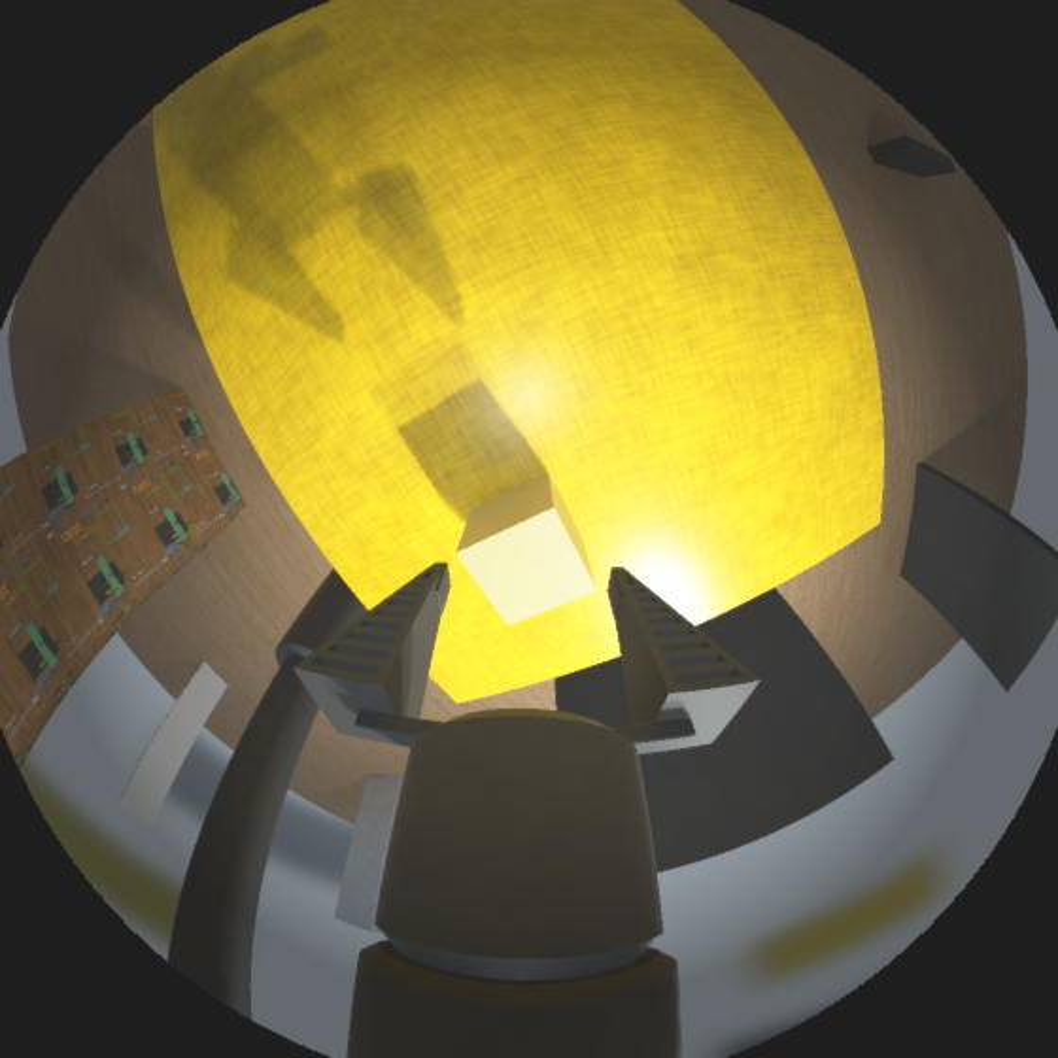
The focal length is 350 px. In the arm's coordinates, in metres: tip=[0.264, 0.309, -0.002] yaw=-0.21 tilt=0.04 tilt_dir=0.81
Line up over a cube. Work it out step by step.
Cube: pixel (526, 550)
Where the gripper would land: (529, 526)
Offset right in the picture ≈ -0.001 m
Offset up in the picture ≈ -0.015 m
Picture right, in the arm's axes = (cos(yaw), sin(yaw)) = (cos(-0.21), sin(-0.21)) = (0.978, -0.208)
Picture up, in the arm's axes = (-sin(yaw), cos(yaw)) = (0.208, 0.978)
Move = offset right × picture right + offset up × picture up = -0.001 × (0.978, -0.208) + (-0.015) × (0.208, 0.978) = (-0.004, -0.014) m
Target = tip + move = (0.264, 0.309) + (-0.004, -0.014) = (0.260, 0.295) m
Length of the move = √((-0.004)² + (-0.014)²) = 0.015 m
Lined up to begin with (within 0.02 m)? 0.015 < 0.02, so yes
